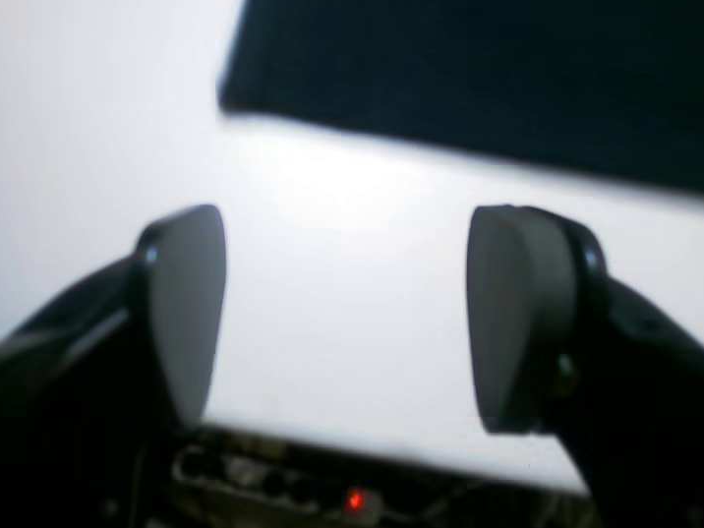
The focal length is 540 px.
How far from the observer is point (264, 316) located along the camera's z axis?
0.591ft

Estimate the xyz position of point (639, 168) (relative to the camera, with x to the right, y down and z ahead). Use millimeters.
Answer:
(108, -36, 201)

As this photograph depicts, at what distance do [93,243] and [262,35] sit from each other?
101mm

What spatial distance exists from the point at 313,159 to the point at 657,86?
138 mm

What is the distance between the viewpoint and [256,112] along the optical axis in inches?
7.90

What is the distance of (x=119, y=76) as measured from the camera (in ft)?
0.669

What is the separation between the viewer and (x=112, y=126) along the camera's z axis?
19.8 centimetres

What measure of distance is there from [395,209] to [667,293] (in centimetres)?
10.1

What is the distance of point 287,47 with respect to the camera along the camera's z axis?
8.21 inches

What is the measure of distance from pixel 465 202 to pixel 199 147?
0.099m

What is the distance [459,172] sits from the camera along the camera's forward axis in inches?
7.81

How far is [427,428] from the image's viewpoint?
173mm

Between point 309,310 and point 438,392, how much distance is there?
0.050 m

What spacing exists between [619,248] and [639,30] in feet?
0.307

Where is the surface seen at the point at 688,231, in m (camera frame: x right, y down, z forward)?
(0.123, -0.012, 0.195)

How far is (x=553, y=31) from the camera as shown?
0.706 ft

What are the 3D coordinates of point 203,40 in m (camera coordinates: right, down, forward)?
(-0.058, -0.086, 0.208)

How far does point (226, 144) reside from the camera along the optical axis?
0.197 meters
